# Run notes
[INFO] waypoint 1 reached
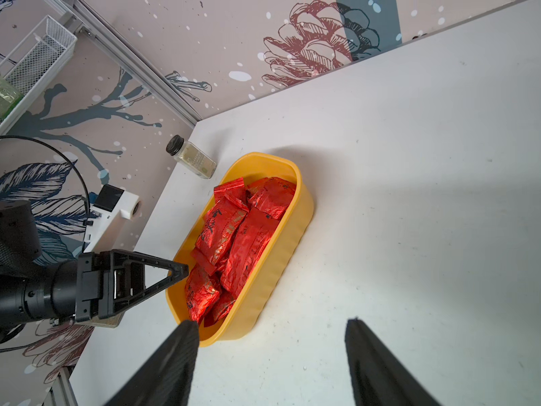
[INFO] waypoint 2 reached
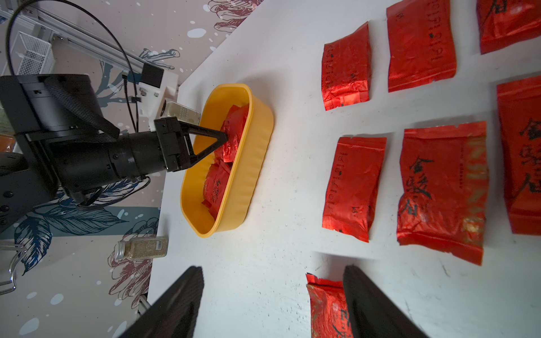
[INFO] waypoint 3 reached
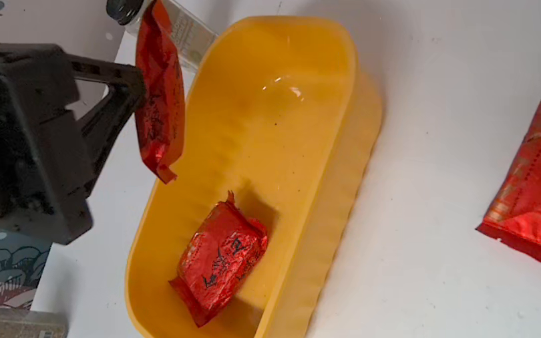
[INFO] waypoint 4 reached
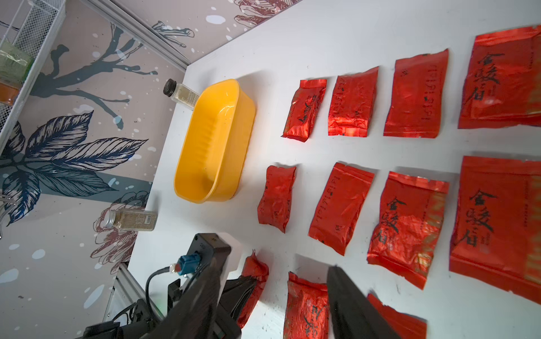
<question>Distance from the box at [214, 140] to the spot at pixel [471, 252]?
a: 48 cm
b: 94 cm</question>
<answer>a</answer>
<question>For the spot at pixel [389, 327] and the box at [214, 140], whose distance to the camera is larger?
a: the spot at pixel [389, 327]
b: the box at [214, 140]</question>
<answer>b</answer>
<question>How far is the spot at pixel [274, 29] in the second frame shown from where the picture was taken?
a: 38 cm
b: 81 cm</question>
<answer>a</answer>
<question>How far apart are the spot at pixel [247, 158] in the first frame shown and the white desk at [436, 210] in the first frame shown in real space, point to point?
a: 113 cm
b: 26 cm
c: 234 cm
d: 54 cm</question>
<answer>b</answer>
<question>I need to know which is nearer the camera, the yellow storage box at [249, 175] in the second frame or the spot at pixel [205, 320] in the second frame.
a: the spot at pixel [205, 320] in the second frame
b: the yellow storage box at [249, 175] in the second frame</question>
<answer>b</answer>
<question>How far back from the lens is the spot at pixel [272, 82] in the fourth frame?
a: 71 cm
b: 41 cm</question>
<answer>b</answer>
